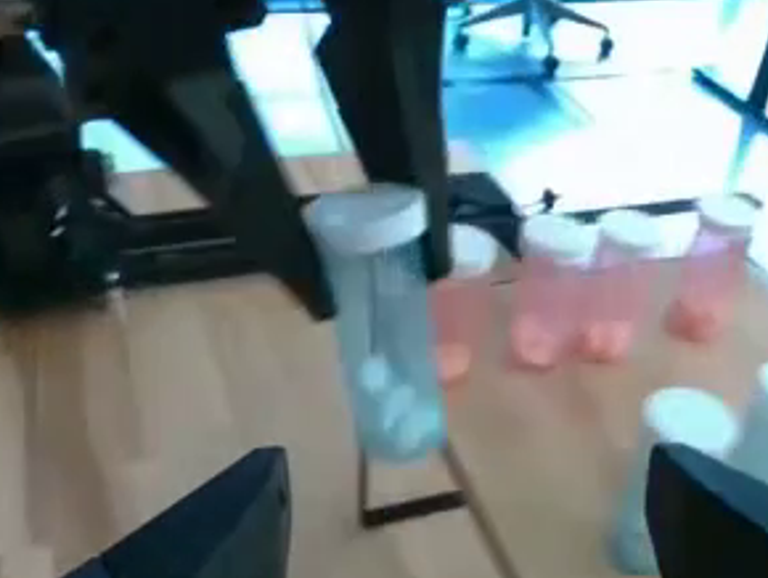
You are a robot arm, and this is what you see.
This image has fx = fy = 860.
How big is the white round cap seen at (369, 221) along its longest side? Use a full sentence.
Taking its longest dimension, the white round cap seen at (369, 221) measures about 1.0 inches.

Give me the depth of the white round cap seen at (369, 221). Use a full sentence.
The white round cap seen at (369, 221) is at a depth of 7.3 inches.

